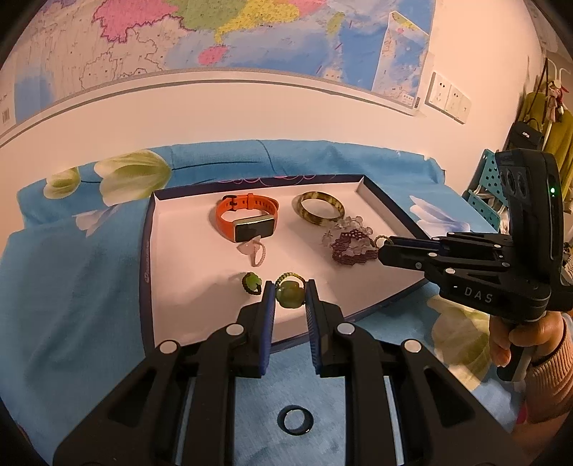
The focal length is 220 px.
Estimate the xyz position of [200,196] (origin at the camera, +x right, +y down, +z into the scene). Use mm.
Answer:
(-101, -39, 238)

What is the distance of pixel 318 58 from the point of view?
25.8 cm

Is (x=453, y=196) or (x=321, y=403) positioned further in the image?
(x=453, y=196)

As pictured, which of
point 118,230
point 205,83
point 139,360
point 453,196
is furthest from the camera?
point 453,196

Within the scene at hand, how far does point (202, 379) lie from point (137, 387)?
24mm

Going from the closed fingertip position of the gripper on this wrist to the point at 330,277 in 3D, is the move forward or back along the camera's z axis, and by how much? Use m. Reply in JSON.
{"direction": "forward", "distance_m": 0.075}

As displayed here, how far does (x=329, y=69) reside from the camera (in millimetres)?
275

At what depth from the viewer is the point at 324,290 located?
19.3 cm

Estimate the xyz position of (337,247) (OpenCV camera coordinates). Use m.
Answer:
(0.050, 0.017, 0.222)

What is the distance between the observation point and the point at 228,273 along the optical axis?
0.19 m

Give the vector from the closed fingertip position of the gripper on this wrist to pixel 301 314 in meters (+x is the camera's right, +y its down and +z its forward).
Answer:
(0.011, 0.034, 0.041)

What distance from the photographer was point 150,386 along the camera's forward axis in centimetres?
4.9

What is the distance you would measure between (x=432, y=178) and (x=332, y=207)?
0.43 metres

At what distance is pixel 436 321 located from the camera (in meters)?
0.18

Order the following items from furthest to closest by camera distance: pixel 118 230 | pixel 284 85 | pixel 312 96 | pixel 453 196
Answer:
pixel 453 196 → pixel 312 96 → pixel 284 85 → pixel 118 230

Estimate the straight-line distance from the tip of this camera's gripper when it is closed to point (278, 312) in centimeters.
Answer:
5.1

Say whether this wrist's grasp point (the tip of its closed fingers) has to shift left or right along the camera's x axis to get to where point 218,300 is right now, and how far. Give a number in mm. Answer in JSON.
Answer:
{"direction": "left", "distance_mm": 57}

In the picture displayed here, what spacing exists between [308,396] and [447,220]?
1.239ft

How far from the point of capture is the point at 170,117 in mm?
245

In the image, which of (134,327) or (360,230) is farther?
(360,230)

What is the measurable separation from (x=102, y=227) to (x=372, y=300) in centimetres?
30.4

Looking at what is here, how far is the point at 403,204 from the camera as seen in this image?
0.34m

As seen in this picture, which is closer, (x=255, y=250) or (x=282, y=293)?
(x=282, y=293)

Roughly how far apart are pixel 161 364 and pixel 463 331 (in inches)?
10.74

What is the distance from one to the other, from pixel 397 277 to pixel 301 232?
0.12m

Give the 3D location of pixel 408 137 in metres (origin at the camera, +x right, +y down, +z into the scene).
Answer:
(0.285, -0.221, 0.433)

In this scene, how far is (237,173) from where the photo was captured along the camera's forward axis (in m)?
0.31
